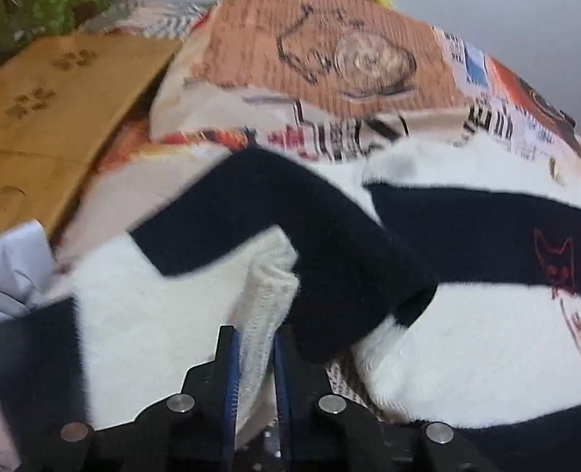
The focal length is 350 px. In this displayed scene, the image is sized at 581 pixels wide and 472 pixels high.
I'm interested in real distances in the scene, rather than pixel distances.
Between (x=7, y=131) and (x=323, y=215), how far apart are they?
1.399ft

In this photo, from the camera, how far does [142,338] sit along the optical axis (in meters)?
0.146

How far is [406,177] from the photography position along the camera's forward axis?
10.13 inches

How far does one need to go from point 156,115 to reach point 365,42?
0.351 m

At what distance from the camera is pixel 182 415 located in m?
0.070

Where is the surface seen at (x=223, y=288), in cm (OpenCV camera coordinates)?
(-3.2, 2.5, 16.4)

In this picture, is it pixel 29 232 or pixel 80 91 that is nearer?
pixel 29 232

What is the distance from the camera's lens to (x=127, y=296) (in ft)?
0.516

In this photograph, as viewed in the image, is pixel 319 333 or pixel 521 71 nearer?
pixel 319 333

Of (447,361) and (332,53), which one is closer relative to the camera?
(447,361)

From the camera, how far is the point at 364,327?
0.152m

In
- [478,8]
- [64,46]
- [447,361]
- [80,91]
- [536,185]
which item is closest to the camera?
[447,361]

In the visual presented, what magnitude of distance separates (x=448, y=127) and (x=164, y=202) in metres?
0.319

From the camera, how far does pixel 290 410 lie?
79 mm

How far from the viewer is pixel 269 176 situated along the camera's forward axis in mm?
193

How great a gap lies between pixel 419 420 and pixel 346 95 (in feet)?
1.371

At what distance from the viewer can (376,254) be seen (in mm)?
160

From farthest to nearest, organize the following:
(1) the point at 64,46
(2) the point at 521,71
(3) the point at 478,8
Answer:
(2) the point at 521,71, (3) the point at 478,8, (1) the point at 64,46

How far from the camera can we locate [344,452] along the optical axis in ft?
0.209

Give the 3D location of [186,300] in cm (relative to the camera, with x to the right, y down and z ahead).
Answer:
(-5.0, 3.1, 16.1)

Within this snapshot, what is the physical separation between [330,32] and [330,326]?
500 mm

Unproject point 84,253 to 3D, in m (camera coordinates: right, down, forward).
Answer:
(-0.120, 0.010, 0.179)

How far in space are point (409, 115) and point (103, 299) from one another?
0.336m
